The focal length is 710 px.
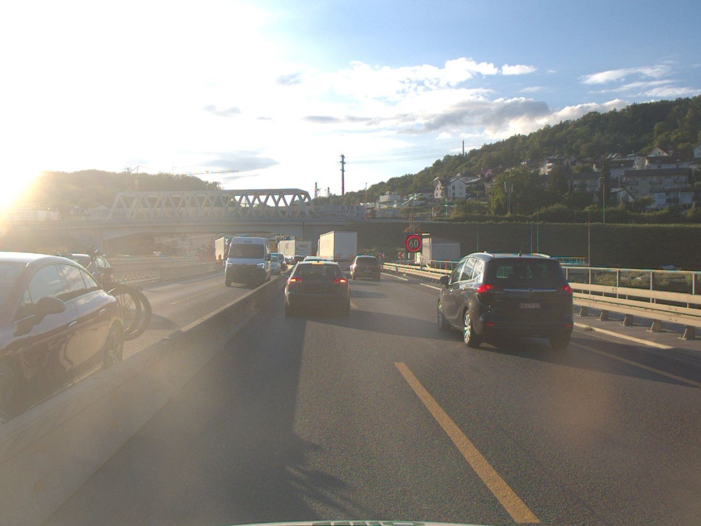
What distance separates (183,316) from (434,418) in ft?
40.3

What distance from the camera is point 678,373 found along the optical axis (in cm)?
1005

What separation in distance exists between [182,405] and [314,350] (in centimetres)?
451

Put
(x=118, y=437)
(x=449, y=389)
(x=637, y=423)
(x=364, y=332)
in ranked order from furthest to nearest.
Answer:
(x=364, y=332) → (x=449, y=389) → (x=637, y=423) → (x=118, y=437)

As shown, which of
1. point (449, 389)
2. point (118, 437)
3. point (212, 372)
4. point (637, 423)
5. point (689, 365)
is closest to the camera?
point (118, 437)

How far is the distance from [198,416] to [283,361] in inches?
152

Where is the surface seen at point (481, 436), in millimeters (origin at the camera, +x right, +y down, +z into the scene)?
(1154, 1457, 6279)

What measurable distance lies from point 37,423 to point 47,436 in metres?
0.12

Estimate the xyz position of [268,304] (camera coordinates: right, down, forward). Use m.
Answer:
(-2.67, 1.29, 22.89)

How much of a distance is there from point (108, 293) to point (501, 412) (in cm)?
467

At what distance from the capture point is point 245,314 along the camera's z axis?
15.8 meters

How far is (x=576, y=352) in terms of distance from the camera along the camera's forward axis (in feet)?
39.9

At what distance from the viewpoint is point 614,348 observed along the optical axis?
12918mm

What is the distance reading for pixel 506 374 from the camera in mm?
9645

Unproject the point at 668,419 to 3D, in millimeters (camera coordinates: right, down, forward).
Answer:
(3137, 1472, 7085)

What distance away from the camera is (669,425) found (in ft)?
22.1

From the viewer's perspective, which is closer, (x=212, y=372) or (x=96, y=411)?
(x=96, y=411)

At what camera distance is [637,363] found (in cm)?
1088

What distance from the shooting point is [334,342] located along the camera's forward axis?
1309 cm

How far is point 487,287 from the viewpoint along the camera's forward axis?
11594 mm

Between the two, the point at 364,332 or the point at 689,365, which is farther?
the point at 364,332

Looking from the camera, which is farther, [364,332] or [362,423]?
[364,332]

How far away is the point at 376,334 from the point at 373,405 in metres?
7.03
